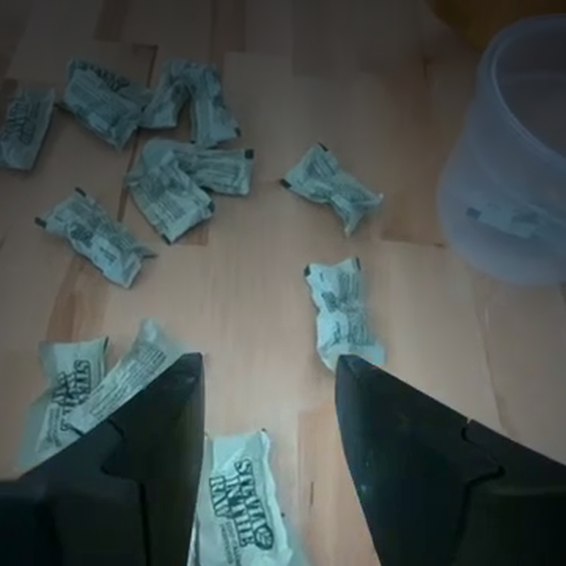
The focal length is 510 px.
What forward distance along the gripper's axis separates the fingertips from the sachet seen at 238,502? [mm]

53 mm.

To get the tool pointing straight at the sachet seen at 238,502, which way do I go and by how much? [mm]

Left 6 mm; down 83 mm.

